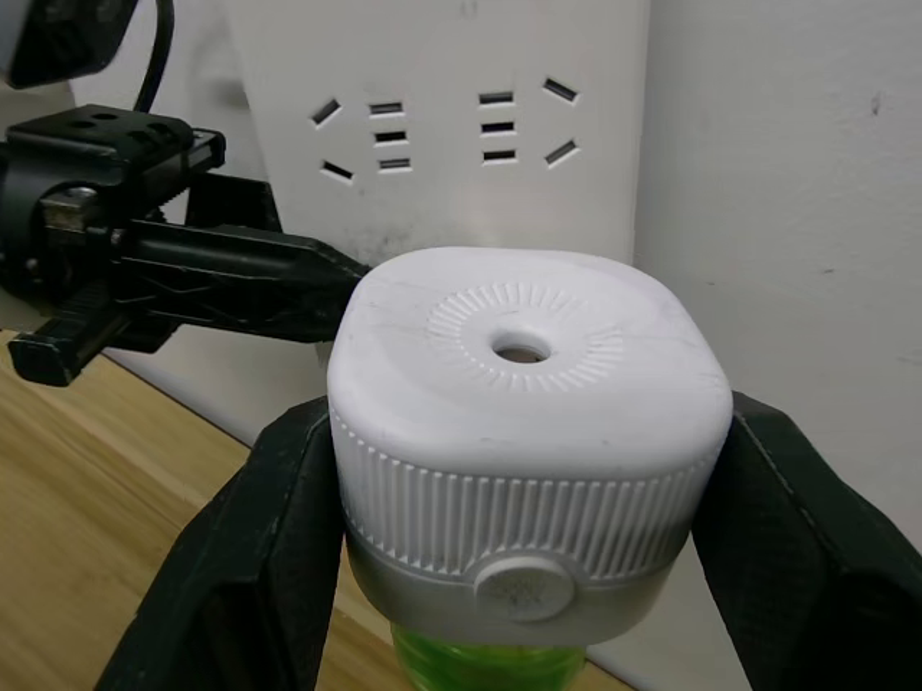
need width of the mosquito repellent heater located at (529, 434)
Answer in metres. Roughly is fine.
Maybe 0.05 meters.
How far back from the lens is the mosquito repellent heater located at (529, 434) in metres? Roughly is fine.
0.07 meters.
